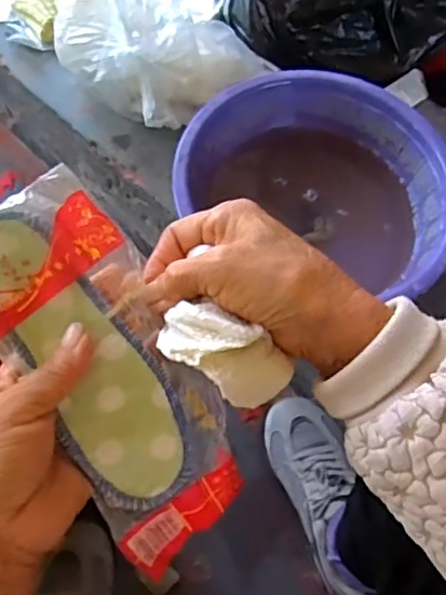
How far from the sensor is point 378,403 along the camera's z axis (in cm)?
29.7

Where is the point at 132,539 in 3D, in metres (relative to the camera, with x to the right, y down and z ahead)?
(-0.046, 0.125, 0.338)

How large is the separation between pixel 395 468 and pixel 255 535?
1.665ft

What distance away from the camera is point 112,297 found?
1.079 ft

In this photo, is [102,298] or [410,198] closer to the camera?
[102,298]

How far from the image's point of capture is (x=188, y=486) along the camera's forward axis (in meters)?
0.340

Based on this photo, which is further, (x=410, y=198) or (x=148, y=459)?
(x=410, y=198)

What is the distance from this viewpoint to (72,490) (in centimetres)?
31.9

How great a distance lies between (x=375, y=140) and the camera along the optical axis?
2.349 ft

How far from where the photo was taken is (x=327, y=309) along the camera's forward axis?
29.3 centimetres

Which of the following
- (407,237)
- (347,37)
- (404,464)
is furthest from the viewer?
(347,37)

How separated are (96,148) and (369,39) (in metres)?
0.372

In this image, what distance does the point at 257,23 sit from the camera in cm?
75.9

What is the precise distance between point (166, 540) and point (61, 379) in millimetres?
110

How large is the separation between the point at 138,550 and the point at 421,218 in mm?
475

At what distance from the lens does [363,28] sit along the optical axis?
770mm

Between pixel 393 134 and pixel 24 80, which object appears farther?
pixel 24 80

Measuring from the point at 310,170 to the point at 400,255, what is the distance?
0.455 ft

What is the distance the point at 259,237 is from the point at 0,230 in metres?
0.128

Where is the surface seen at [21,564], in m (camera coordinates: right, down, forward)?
(-0.091, 0.121, 0.301)

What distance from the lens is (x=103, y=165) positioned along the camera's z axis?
0.781m

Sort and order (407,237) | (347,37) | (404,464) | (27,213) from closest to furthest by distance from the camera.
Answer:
(404,464) → (27,213) → (407,237) → (347,37)

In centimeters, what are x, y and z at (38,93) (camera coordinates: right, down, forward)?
(-22.7, -25.3, 78.4)
